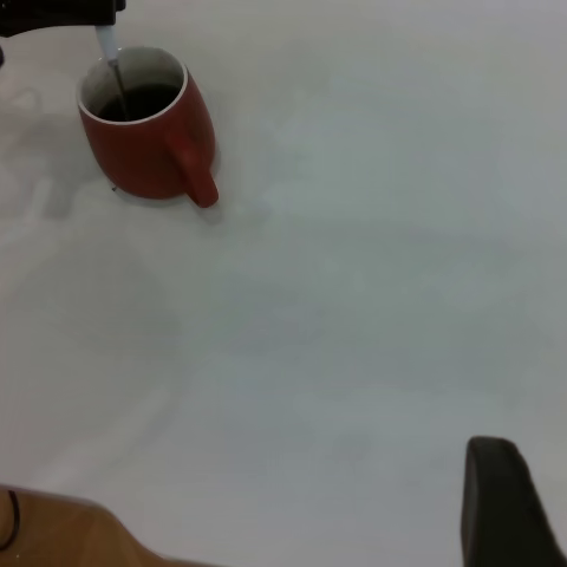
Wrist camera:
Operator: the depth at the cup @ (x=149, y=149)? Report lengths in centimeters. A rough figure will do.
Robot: Estimated at 54 centimeters.
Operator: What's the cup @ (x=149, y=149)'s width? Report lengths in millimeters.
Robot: Just about 93 millimeters.
